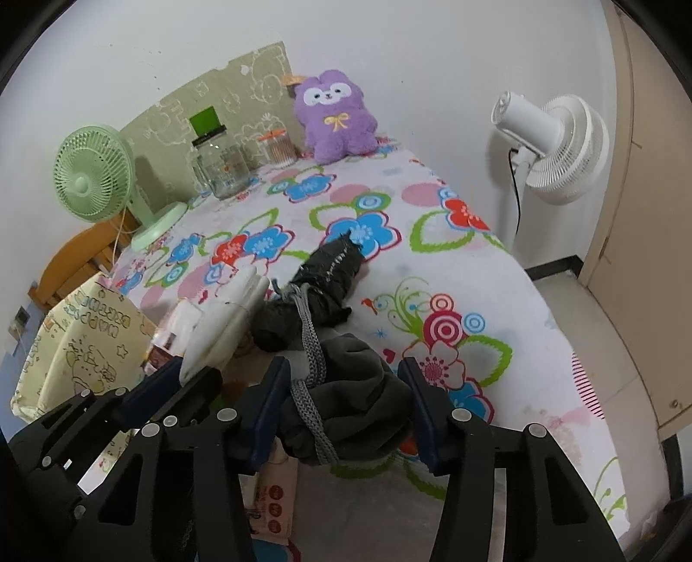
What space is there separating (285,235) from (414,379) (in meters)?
0.241

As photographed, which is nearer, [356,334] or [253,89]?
[356,334]

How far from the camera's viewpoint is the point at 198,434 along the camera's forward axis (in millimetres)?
62

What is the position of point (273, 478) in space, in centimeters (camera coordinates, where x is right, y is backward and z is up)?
(-3.9, -11.8, -10.0)

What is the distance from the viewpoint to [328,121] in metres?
0.395

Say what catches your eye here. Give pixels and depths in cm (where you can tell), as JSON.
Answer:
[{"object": "grey cord", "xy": [309, 341]}, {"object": "dark grey cloth", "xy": [358, 402], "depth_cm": 9.6}]

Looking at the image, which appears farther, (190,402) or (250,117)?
(250,117)

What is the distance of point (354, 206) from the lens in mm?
302

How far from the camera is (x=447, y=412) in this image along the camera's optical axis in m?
0.078

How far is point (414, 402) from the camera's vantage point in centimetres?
9.1

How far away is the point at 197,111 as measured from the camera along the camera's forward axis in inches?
16.88

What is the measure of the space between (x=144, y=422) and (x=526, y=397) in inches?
8.11

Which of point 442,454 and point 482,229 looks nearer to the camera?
point 442,454

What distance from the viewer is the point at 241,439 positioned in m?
0.067

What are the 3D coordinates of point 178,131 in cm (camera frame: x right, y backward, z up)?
(-38.9, -44.9, 39.0)

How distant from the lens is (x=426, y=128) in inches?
20.73

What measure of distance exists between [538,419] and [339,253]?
0.173m

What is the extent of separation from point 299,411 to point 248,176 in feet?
1.639
